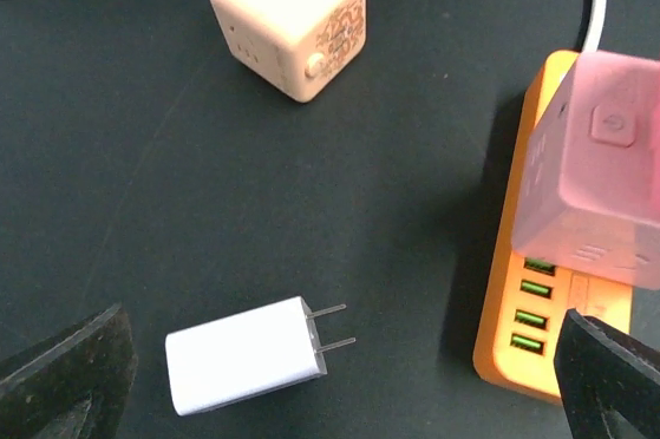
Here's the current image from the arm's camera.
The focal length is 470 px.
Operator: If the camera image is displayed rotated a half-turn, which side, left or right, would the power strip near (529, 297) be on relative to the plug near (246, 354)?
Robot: left
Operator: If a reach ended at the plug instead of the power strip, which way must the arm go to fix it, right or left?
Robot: right
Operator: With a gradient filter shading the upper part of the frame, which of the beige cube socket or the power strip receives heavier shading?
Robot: the beige cube socket
